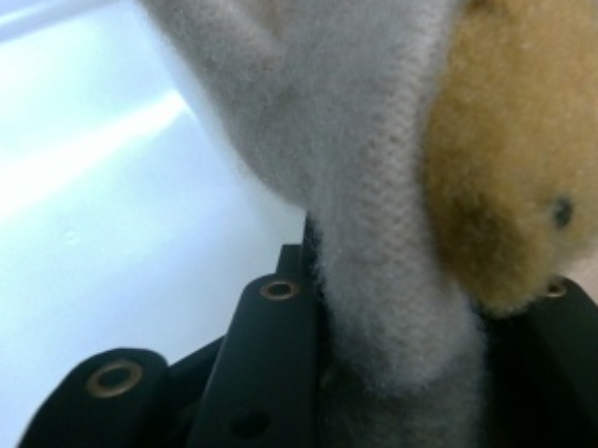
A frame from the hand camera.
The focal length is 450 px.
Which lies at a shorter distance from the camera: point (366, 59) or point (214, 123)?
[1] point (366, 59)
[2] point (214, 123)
1
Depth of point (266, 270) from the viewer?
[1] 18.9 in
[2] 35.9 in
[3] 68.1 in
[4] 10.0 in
4
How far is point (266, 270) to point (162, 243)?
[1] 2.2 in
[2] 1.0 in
1
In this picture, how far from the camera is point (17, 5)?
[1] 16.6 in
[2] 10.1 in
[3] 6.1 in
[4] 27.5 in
2
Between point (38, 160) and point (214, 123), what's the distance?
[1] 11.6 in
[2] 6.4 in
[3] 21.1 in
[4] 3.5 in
4
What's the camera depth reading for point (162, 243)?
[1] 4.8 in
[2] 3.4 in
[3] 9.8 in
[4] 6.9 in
3
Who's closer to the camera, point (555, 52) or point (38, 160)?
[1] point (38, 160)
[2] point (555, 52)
2
